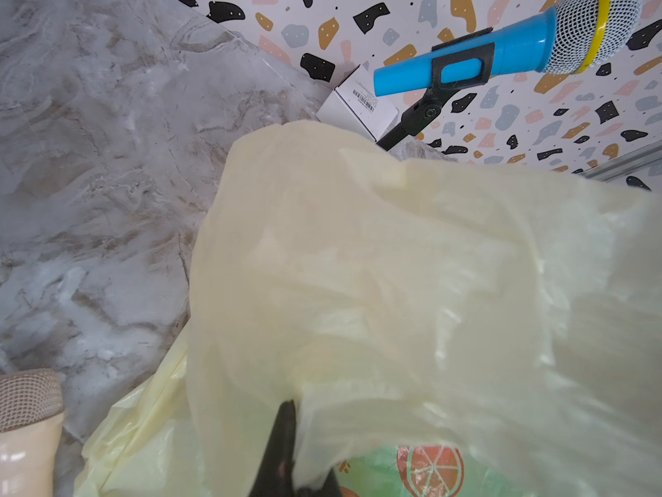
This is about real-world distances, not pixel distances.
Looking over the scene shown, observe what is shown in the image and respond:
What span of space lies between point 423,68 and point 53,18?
1.191ft

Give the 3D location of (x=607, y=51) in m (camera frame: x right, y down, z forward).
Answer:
(0.195, -0.131, 0.231)

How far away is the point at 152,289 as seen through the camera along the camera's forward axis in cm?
24.4

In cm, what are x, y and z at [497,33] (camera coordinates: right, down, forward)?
(13.0, -15.8, 24.5)

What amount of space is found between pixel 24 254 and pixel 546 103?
764 millimetres

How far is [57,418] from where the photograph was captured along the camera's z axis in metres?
0.163

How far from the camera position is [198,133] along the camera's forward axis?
12.38 inches

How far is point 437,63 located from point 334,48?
0.244m

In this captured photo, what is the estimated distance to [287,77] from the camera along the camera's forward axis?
0.423 meters

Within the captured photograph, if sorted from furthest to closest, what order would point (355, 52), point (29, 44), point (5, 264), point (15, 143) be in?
point (355, 52) → point (29, 44) → point (15, 143) → point (5, 264)

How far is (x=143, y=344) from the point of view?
9.02 inches

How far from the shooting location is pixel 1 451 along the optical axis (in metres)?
0.139

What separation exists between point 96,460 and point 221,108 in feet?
1.154

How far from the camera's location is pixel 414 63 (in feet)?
0.868

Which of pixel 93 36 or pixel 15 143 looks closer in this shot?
pixel 15 143

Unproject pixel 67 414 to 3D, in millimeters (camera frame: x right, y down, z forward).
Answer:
(-206, 121, 188)

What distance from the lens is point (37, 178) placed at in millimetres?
215

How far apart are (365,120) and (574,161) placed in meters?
0.566

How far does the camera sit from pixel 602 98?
1.811 feet

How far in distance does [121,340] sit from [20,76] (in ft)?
0.798

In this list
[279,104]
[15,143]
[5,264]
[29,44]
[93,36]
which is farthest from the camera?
[279,104]

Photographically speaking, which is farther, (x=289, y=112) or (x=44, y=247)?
(x=289, y=112)

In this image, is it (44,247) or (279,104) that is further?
(279,104)
